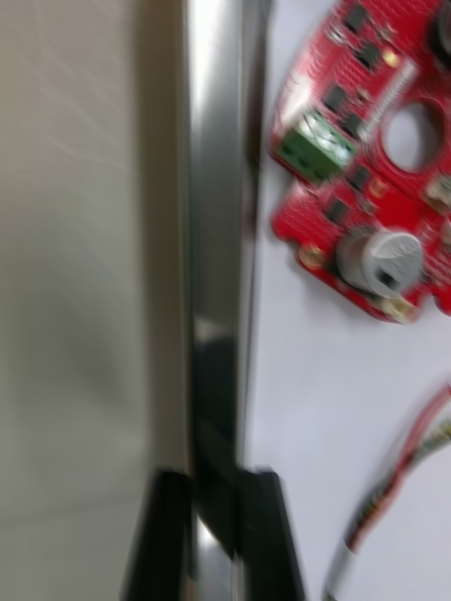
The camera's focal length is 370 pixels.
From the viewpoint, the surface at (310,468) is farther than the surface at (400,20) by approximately 4.1 cm.
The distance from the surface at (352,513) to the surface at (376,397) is 5.7 cm.
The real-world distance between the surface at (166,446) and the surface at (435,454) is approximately 12.2 cm.
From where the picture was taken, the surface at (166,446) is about 12.5 cm away.
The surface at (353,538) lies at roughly 16.5 cm from the camera.
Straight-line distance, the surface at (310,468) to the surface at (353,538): 5.0 cm.
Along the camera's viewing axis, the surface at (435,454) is 16.3 cm out.
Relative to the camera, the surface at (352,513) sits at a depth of 16.1 cm.
